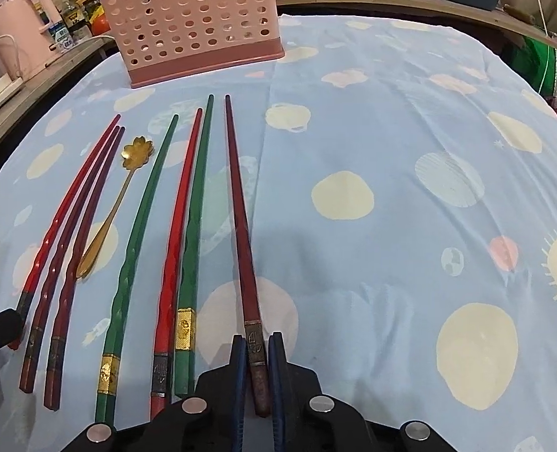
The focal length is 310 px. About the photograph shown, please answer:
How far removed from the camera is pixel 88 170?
0.223 m

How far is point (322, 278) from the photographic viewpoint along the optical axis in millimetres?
136

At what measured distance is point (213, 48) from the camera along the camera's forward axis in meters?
0.295

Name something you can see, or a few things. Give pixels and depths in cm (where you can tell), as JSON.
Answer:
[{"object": "pink kettle", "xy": [23, 49]}, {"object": "dark brown chopstick", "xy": [239, 212], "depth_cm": 16.5}]

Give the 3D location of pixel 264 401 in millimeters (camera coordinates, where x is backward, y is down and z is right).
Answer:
(-103, 65, -5)

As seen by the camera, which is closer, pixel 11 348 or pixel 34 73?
pixel 11 348

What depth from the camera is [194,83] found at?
28.6 cm

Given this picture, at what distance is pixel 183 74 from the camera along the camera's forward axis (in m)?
0.309

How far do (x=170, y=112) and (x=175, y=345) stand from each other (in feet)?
0.689

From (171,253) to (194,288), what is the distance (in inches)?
1.03

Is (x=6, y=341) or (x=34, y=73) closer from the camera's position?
(x=6, y=341)

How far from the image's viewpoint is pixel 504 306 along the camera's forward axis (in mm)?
114

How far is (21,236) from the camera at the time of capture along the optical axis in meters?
0.190

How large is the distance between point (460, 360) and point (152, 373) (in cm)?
13.3

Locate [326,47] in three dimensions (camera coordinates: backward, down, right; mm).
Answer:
(-316, -211, 58)

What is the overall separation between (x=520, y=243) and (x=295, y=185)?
0.134 metres

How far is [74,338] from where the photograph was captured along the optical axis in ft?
0.426

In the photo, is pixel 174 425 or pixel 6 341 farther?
pixel 6 341
